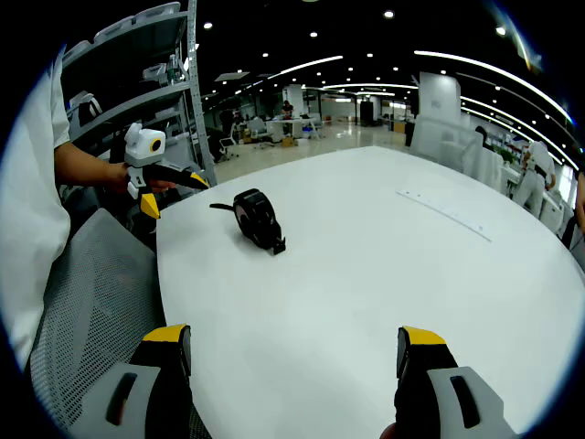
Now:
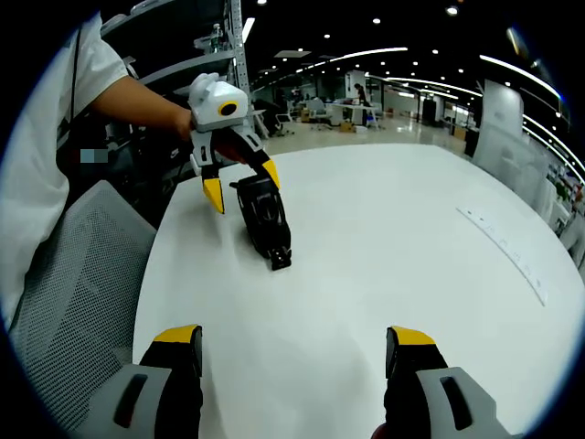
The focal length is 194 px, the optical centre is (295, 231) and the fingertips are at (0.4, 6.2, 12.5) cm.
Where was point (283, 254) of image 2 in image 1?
[279, 242]
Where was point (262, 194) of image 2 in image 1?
[259, 201]
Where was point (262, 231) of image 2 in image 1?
[261, 228]
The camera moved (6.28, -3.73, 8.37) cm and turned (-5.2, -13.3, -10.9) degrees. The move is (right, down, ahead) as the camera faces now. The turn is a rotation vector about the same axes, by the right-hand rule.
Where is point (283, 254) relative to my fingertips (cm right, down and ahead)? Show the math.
Same point in image 1: (279, 242)
Lens distortion: small
With the camera's turn undone = (279, 242) rotated by (5.2, 13.3, 10.9) degrees = (324, 225)
Shift in x = 324 − 283 = 41 px
Pixels from centre = 324 − 295 = 29 px
Depth = (focal length × move right − pixels from centre × move ahead) / shift = (194 × 6.28 − 29 × 8.37) / 41 = (1218.32 − 242.73) / 41 = 975.59 / 41 = 23.8 cm
Right of the camera = (x − centre x) × depth / focal length = (283 − 295) × 23.8 / 194 = -1.5 cm
Down from the camera = (y − centre y) × depth / focal length = (254 − 231) × 23.8 / 194 = 2.8 cm
From the fingertips = (right, down, depth) − fingertips = (-1.5, 2.8, 23.8) − (0.4, 6.2, 12.5) = (-1.9, -3.4, 11.3) cm
Would closing now pinch that exact spot? no
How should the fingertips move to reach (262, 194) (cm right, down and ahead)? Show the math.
Same point in image 1: (259, 201)
Lens distortion: small
With the camera's turn undone = (259, 201) rotated by (5.2, 13.3, 10.9) degrees = (312, 181)
Shift in x = 312 − 262 = 50 px
Pixels from centre = 312 − 295 = 17 px
Depth = (focal length × move right − pixels from centre × move ahead) / shift = (194 × 6.28 − 17 × 8.37) / 50 = (1218.32 − 142.29) / 50 = 1076.03 / 50 = 21.5 cm
Right of the camera ≈ -3.7 cm
Down from the camera ≈ -4.3 cm
From the fingertips = (right, down, depth) − fingertips = (-3.7, -4.3, 21.5) − (0.4, 6.2, 12.5) = (-4.1, -10.5, 9.0) cm
Would closing now pinch that exact spot? no
